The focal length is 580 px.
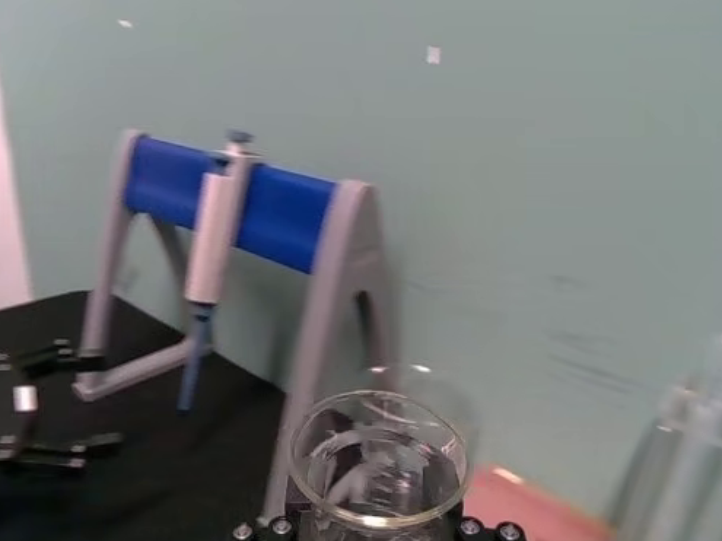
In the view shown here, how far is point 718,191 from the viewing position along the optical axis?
343 mm

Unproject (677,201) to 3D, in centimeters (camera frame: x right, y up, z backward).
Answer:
(19.3, 4.2, -35.7)

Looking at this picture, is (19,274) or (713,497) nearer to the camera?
(713,497)

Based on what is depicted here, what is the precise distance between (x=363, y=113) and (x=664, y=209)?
0.803ft

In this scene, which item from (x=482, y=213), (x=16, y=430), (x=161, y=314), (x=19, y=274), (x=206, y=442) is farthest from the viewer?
(x=19, y=274)

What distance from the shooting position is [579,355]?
419mm

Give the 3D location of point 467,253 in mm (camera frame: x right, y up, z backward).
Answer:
(84, 14, -459)

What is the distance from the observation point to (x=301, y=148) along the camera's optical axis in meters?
0.55

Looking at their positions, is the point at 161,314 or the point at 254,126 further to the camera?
the point at 161,314

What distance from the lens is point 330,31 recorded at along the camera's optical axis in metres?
0.49

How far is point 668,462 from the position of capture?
389 mm

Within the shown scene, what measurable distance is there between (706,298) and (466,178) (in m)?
0.18

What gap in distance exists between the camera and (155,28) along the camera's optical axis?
0.64 metres

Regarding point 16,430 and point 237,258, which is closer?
point 16,430

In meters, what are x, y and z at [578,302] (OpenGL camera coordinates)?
(0.154, -0.023, -0.411)

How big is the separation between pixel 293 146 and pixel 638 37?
30.4 cm

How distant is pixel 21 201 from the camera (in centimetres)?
99.2

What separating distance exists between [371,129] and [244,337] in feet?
1.00

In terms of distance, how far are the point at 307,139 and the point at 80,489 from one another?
14.39 inches

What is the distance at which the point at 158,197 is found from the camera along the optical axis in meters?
0.53

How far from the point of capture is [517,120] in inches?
16.09

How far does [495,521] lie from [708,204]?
0.831 ft

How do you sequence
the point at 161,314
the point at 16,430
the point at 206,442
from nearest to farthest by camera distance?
the point at 16,430 → the point at 206,442 → the point at 161,314
